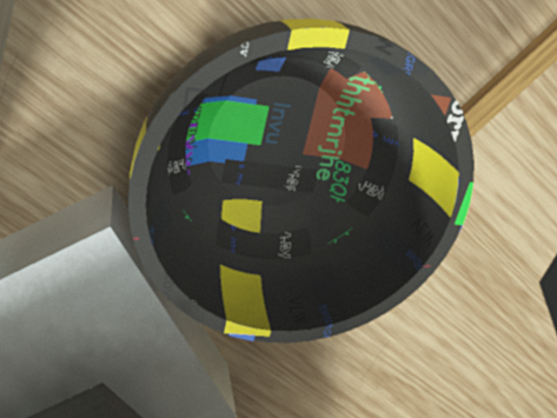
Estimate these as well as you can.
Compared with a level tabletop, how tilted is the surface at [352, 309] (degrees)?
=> Around 89°.
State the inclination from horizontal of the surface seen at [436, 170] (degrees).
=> Around 81°.
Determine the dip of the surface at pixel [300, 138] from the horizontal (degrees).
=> Around 0°.
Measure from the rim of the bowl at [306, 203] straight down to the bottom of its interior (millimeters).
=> Around 42 millimetres.
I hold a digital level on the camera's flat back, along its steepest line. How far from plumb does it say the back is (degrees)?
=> Around 60°.
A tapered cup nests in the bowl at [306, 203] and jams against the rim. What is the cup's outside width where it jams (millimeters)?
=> Around 86 millimetres.
